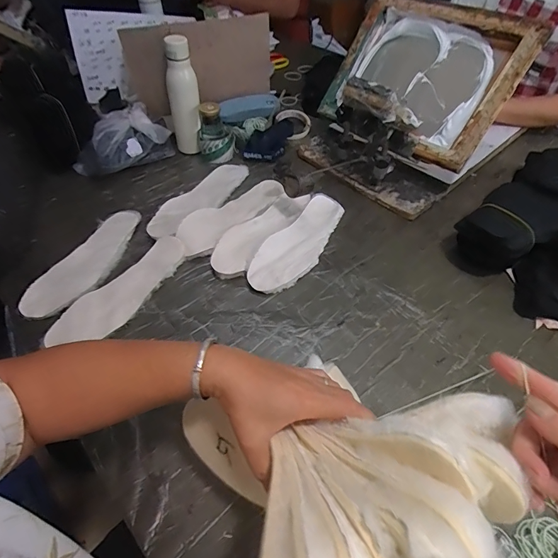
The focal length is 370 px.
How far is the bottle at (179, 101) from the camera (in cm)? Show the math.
Edge pixels: (174, 34), (192, 155)
Real span ≈ 27.4 cm
Span in pixels = √((192 - 174)² + (155 - 34)²) = 122 px
Depth = focal length · real span / span in pixels = 370 · 27.4 / 122 = 83.1 cm
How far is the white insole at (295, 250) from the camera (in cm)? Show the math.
Edge pixels: (252, 288), (341, 205)
Real span ≈ 22.5 cm
Span in pixels = √((341 - 252)² + (288 - 205)²) = 122 px
Depth = focal length · real span / span in pixels = 370 · 22.5 / 122 = 68.2 cm
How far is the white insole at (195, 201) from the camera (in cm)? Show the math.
Edge pixels: (148, 234), (248, 167)
Real span ≈ 25.1 cm
Span in pixels = √((248 - 148)² + (234 - 167)²) = 120 px
Depth = focal length · real span / span in pixels = 370 · 25.1 / 120 = 77.4 cm
